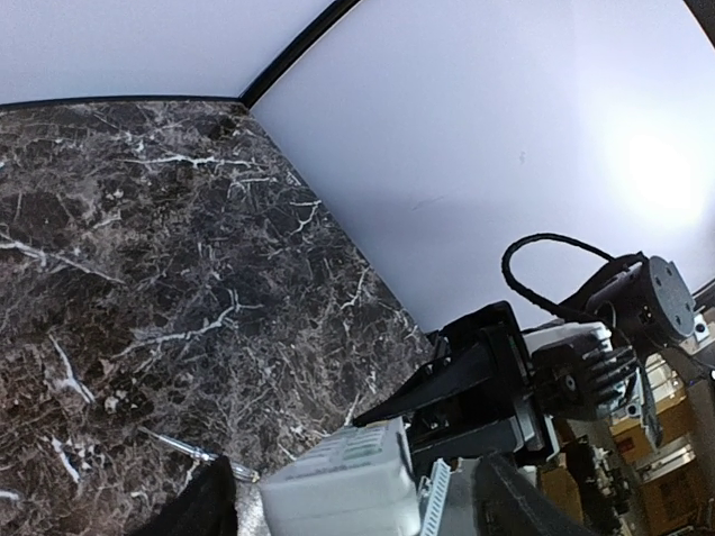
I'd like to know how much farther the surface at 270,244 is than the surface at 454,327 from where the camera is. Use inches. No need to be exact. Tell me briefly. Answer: Just about 14 in.
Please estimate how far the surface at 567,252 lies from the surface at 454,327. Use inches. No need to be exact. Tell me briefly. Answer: ~25 in
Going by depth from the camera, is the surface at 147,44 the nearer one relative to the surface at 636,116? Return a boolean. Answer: true
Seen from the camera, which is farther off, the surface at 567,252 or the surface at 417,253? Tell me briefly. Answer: The surface at 417,253, I'd say.
